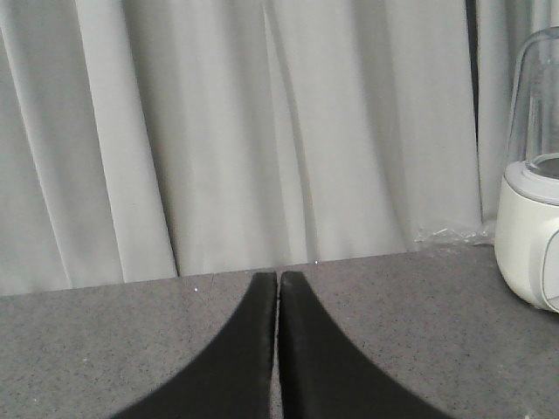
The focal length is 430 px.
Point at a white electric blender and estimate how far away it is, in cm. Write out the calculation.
Position in the image: (527, 233)
Endpoints: (526, 42), (526, 300)
Size in pixels = 300 − 42 = 258 px
Physical size ≈ 34.4 cm
Depth = focal length × physical size ÷ size in pixels = 430 × 34.4 ÷ 258 = 57.3 cm
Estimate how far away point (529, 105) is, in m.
0.64
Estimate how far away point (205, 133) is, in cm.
73.0
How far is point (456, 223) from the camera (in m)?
0.80
